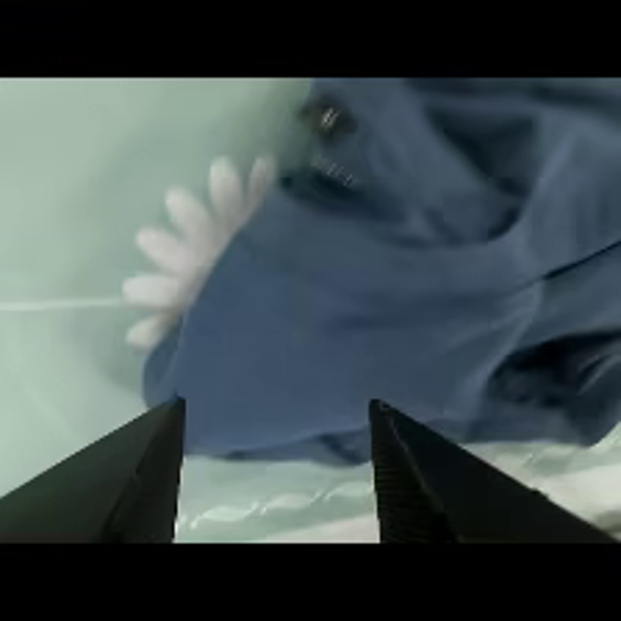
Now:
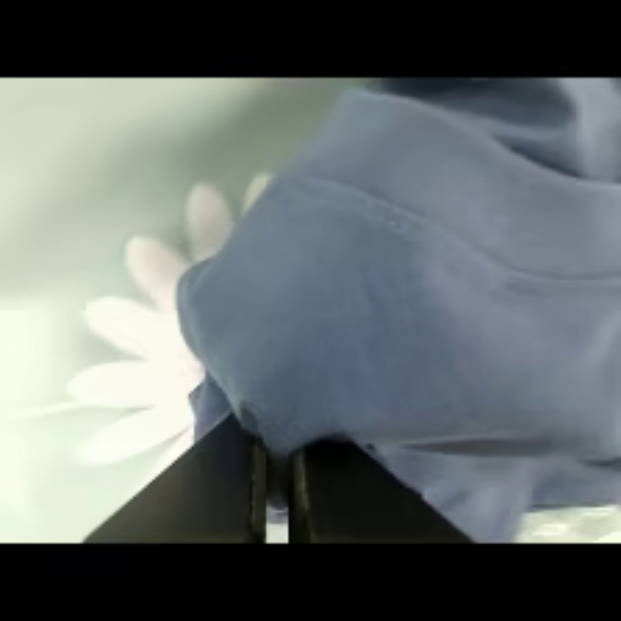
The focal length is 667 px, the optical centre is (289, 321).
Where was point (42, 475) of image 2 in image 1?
[100, 348]
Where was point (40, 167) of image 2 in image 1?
[115, 123]
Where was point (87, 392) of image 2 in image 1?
[136, 290]
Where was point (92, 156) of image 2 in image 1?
[152, 118]
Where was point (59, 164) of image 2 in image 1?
[129, 122]
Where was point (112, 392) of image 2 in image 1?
[154, 292]
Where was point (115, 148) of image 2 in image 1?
[168, 113]
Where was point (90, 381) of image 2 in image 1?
[138, 281]
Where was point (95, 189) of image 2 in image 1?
[152, 142]
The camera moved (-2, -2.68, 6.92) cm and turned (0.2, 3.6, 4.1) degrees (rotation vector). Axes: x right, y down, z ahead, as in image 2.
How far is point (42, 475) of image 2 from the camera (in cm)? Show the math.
Match in image 1: (100, 348)
Lens distortion: small
Without the rotation = (100, 348) rotated by (-0.2, -3.6, -4.1) degrees = (56, 366)
Disparity in y = 366 - 475 = -109 px
Pixels from centre = 366 - 321 = 45 px
Depth = (focal length × move down - pixels from centre × move ahead) / disparity = (667 × (-2.68) - 45 × 6.92) / (-109) = (-1787.56 - 311.4) / (-109) = -2098.96 / (-109) = 19.3 cm
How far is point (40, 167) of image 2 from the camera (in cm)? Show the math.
Match in image 1: (115, 123)
Lens distortion: small
Without the rotation = (115, 123) rotated by (-0.2, -3.6, -4.1) degrees = (56, 136)
Disparity in y = 136 - 167 = -31 px
Pixels from centre = 136 - 321 = -185 px
Depth = (focal length × move down - pixels from centre × move ahead) / disparity = (667 × (-2.68) - (-185) × 6.92) / (-31) = (-1787.56 - (-1280.2)) / (-31) = -507.36 / (-31) = 16.4 cm
